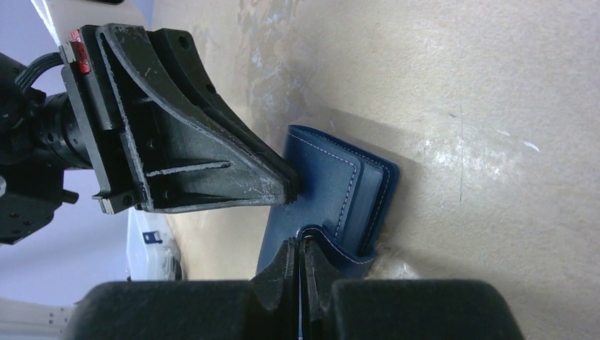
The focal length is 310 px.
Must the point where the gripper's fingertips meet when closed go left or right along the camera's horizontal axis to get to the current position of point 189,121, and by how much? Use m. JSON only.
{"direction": "left", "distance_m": 0.057}

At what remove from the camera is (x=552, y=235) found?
0.327 ft

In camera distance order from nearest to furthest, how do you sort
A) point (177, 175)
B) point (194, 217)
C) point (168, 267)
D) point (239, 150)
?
1. point (239, 150)
2. point (177, 175)
3. point (194, 217)
4. point (168, 267)

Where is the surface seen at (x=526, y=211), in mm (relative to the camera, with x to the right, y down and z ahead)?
(77, 13, 106)

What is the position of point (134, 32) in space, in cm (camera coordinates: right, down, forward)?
(-8.9, -7.3, 15.8)

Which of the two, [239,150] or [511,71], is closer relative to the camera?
[511,71]

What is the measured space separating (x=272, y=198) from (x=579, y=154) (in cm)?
12.2

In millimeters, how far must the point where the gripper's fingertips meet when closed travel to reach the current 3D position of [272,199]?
29

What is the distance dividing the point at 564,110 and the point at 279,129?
0.565 ft

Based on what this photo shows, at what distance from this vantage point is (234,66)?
1.001 ft

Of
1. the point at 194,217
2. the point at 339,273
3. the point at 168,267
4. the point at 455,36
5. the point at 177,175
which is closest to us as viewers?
the point at 339,273

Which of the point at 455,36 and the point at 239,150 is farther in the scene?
the point at 239,150

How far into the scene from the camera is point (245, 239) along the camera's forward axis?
0.28 meters

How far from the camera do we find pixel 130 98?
0.16 metres

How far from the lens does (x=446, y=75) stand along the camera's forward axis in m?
0.13

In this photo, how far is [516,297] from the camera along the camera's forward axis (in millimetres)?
108

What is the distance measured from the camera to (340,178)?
14.8 cm

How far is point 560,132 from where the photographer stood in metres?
0.10

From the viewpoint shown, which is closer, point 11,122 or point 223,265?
point 11,122

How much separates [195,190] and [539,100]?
16.5 centimetres

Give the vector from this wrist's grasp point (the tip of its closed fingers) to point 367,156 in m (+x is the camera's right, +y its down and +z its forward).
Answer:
(0.034, -0.045, 0.010)

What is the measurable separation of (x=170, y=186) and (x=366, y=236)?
0.12 meters

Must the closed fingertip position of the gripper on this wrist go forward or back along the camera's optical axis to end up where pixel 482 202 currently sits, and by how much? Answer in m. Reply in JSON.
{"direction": "back", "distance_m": 0.029}

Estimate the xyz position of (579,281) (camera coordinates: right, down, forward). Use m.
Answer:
(0.085, 0.034, 0.094)

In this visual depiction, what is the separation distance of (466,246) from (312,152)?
0.08 metres

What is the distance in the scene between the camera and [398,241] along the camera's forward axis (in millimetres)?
148

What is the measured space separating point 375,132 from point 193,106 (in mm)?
97
